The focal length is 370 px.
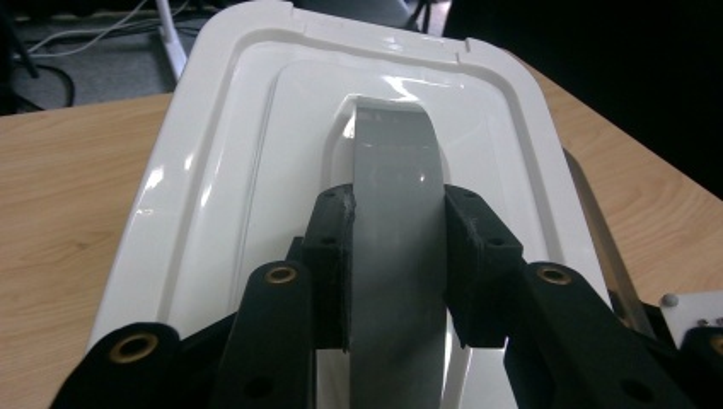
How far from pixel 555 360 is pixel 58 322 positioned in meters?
0.322

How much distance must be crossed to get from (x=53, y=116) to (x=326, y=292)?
18.37 inches

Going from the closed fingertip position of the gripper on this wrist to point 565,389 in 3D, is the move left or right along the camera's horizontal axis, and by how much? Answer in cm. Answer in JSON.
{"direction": "right", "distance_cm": 1.9}

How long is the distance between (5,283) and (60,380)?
0.311 feet

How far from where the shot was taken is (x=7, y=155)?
351 mm

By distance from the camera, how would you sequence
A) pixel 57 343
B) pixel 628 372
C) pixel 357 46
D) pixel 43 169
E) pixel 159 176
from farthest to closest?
pixel 43 169
pixel 57 343
pixel 357 46
pixel 159 176
pixel 628 372

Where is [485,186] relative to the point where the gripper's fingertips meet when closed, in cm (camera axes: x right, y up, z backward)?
(4.4, 1.5, -4.8)

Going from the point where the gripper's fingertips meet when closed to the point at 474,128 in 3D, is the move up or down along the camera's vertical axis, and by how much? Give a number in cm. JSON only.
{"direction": "up", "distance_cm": 4.4}

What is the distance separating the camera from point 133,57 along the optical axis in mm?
1587

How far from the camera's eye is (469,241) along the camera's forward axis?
0.079 meters

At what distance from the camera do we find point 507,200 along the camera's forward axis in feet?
0.524

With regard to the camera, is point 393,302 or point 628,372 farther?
point 393,302

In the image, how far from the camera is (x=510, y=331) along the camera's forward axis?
0.073 metres

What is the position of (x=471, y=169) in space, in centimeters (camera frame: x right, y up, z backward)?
(4.9, 1.6, -16.5)

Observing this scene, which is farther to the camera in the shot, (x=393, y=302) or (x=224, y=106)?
(x=224, y=106)

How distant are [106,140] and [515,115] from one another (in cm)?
39.6

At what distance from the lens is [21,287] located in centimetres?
27.1

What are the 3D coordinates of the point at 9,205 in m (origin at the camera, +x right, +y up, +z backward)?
(-0.302, 0.000, -0.315)

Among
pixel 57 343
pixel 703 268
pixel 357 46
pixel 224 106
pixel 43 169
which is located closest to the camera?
pixel 224 106

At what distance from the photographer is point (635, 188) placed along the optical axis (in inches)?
17.41

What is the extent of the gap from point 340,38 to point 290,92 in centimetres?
4.1

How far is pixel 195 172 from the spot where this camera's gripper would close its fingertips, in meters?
0.063

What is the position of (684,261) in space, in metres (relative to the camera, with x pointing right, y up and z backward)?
(0.329, -0.058, -0.374)

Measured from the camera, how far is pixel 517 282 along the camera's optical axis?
72 mm

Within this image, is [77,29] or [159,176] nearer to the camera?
[159,176]

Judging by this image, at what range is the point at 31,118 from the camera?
1.274 feet
